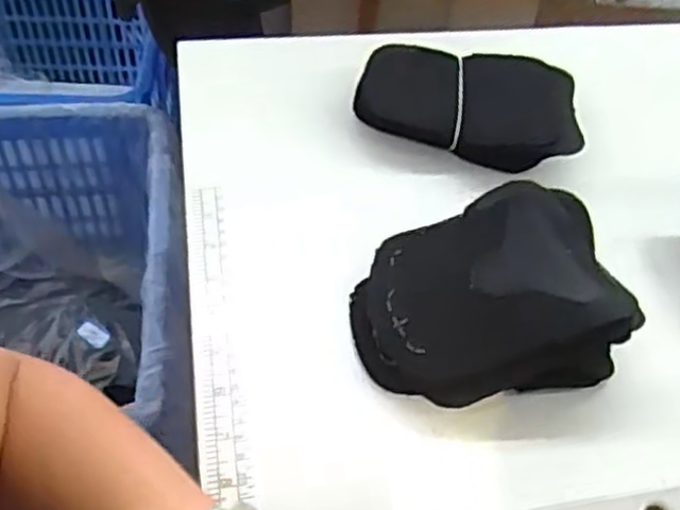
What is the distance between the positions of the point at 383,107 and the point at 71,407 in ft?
1.00

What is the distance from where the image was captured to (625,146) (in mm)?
565

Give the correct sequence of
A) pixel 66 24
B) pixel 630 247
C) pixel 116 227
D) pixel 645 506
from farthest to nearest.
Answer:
pixel 66 24, pixel 116 227, pixel 630 247, pixel 645 506

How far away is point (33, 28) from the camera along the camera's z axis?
1.14m

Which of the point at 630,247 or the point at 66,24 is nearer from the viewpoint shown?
the point at 630,247

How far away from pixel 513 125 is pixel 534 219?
0.10 m

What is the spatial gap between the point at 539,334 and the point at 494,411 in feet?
0.17

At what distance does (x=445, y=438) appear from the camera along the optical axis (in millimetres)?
404

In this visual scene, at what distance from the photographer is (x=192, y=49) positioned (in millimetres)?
585

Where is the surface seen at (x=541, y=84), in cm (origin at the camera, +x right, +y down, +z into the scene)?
(14.5, -12.3, 54.5)

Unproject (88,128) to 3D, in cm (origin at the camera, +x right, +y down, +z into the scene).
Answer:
(-26.3, -13.3, 79.7)

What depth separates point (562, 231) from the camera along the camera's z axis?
433 millimetres

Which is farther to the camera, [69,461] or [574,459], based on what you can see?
[574,459]

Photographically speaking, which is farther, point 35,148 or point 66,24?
point 66,24

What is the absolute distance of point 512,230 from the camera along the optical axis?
431 millimetres

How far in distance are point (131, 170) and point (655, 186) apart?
54.4cm

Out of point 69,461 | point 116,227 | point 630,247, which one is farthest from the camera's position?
point 116,227

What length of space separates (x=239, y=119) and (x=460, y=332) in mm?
245

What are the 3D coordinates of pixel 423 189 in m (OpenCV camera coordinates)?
(0.058, -0.045, 0.526)

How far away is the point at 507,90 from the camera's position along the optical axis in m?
0.54

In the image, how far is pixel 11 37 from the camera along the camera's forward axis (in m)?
1.15

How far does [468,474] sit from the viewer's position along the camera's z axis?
1.282 feet

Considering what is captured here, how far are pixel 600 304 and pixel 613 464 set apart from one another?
3.27 inches
